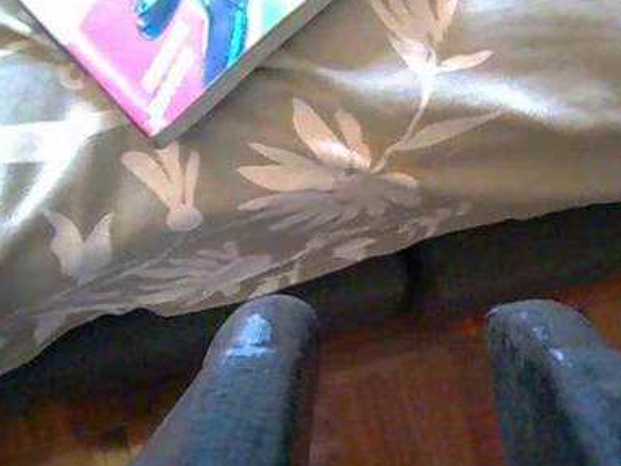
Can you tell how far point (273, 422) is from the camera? Around 2.5 in
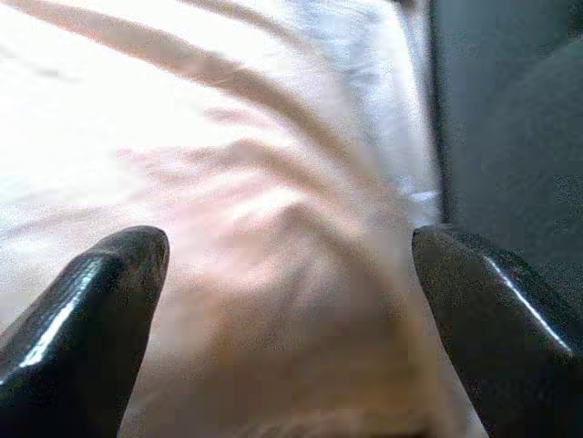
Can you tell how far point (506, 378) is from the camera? Around 2.6 in
